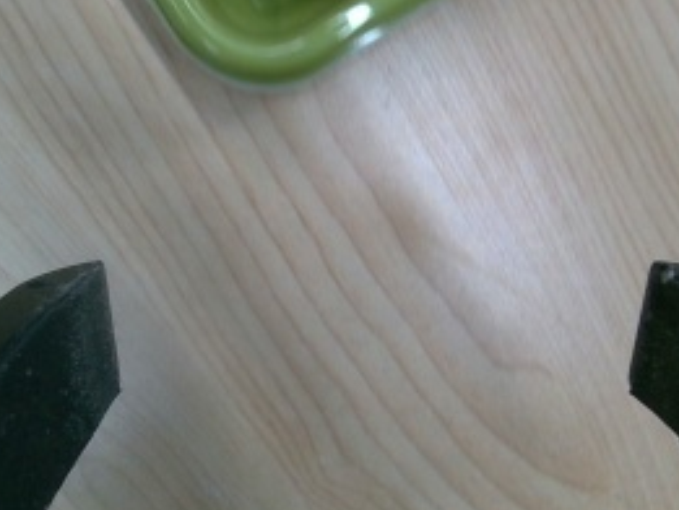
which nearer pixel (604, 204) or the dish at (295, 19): dish at (295, 19)
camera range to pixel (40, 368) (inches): 2.6
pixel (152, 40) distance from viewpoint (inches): 5.5
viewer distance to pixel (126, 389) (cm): 15.9
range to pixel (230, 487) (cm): 16.9
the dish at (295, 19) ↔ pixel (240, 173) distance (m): 0.046
